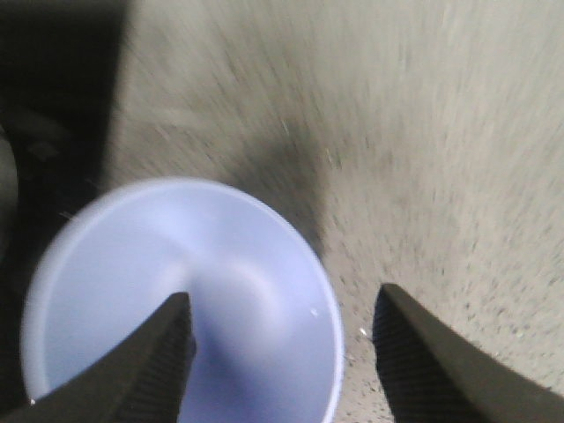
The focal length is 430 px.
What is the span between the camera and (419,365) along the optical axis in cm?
8.5

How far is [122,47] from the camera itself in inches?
11.73

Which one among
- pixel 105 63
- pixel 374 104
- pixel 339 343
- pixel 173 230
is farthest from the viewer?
pixel 105 63

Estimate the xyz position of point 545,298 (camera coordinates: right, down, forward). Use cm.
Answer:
(14.6, 5.4, 24.3)

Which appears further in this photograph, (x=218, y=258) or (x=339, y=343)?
(x=218, y=258)

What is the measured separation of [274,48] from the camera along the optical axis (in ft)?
0.94

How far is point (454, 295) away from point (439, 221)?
0.04m

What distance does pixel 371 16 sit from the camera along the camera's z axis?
0.922 feet

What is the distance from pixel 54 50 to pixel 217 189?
19.3 cm

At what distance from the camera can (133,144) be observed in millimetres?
286

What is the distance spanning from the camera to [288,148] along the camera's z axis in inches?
10.78

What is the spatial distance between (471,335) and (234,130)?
18.7 centimetres

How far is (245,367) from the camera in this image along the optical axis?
0.24m

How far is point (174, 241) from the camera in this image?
0.25m

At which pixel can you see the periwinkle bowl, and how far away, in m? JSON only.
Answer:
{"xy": [131, 291], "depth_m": 0.256}

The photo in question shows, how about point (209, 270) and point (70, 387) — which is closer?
point (70, 387)

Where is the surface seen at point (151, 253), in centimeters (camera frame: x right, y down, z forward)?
(-7.9, 3.0, 25.5)

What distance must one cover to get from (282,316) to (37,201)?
0.603 ft
